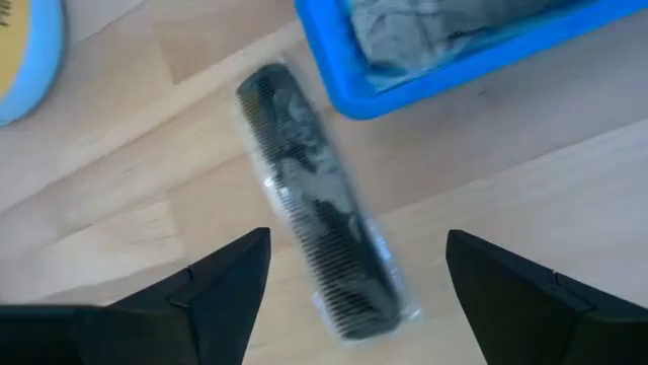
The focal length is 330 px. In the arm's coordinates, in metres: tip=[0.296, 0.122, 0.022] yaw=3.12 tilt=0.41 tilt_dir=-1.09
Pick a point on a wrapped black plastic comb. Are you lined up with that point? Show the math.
Wrapped black plastic comb: pixel (316, 207)
Going straight down, the gripper lands at: (366, 231)
Error right in the picture ~ -0.021 m
Error up in the picture ~ 0.010 m
Picture right, in the arm's axes = (cos(yaw), sin(yaw)) = (cos(3.12), sin(3.12)) = (-1.000, 0.022)
Picture up, in the arm's axes = (-sin(yaw), cos(yaw)) = (-0.022, -1.000)
Move = error right * picture right + error up * picture up = -0.021 * (-1.000, 0.022) + 0.010 * (-0.022, -1.000) = (0.021, -0.010) m
New position = tip + move = (0.296, 0.122) + (0.021, -0.010) = (0.317, 0.112) m
Length of the move = sqrt(0.021**2 + (-0.010)**2) = 0.023 m
Lined up (within 0.02 m)? 0.023 >= 0.02, so no
